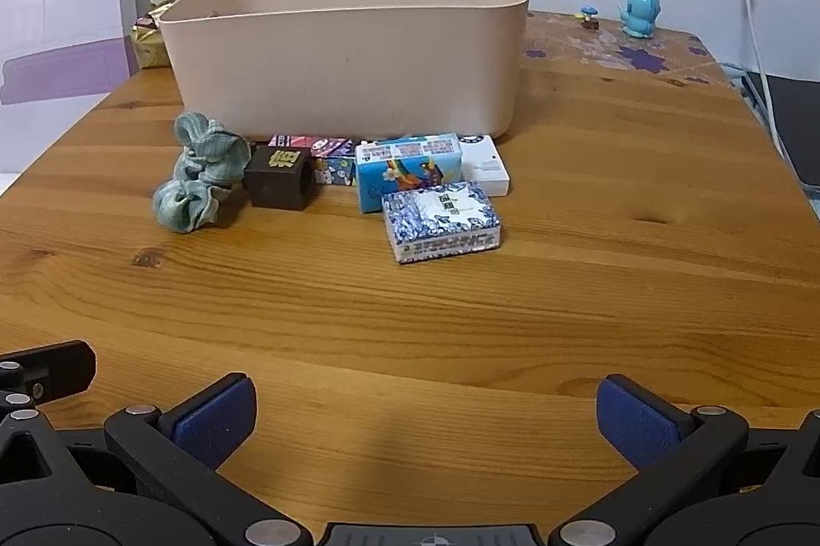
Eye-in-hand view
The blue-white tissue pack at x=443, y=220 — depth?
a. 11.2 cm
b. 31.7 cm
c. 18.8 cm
b
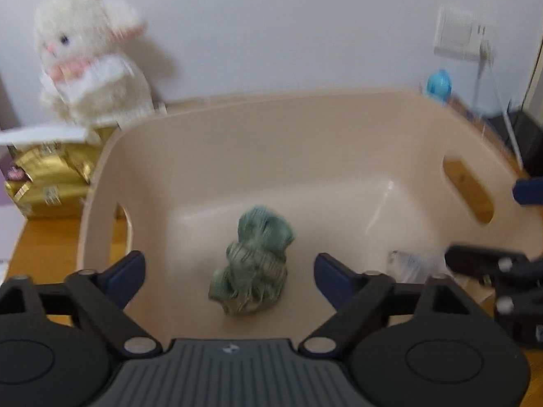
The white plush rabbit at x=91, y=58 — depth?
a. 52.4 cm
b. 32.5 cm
b
